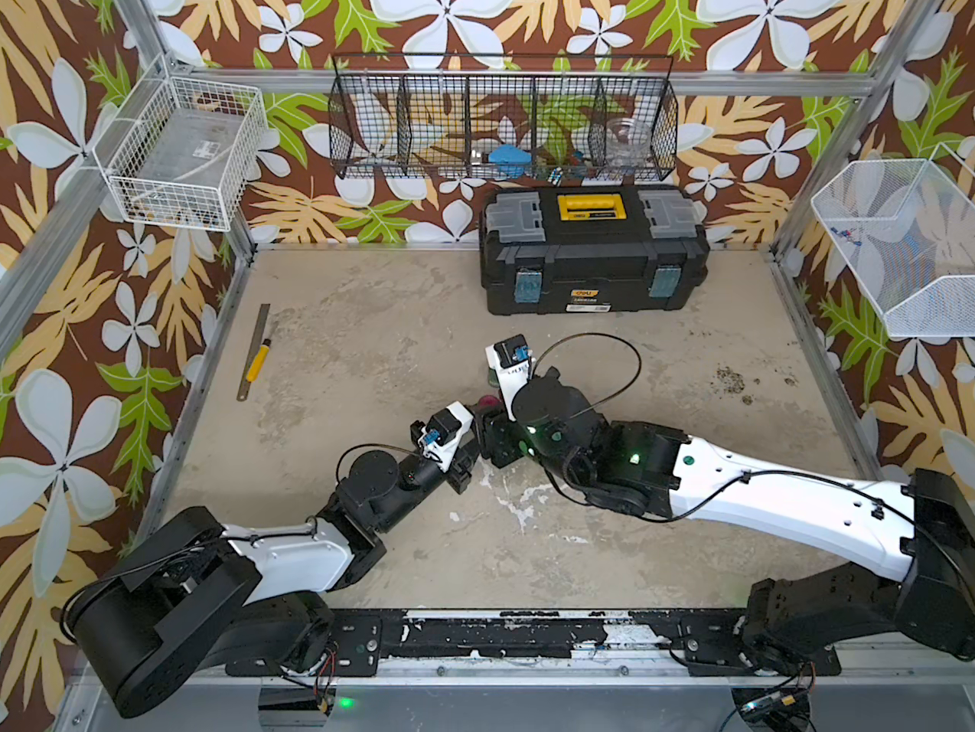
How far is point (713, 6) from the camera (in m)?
0.872
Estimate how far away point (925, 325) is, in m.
0.860
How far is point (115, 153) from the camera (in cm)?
77.9
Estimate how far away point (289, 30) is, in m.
0.902
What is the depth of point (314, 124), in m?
1.031
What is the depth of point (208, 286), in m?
1.123
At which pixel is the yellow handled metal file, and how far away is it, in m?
(262, 348), 1.056 m
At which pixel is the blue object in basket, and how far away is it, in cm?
(513, 161), 95.9 cm
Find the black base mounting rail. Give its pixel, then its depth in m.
(710, 642), 0.761 m
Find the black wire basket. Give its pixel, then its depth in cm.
(471, 117), 98.8 cm
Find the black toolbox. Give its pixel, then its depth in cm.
(543, 249), 98.6 cm
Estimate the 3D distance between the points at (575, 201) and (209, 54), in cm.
68.0
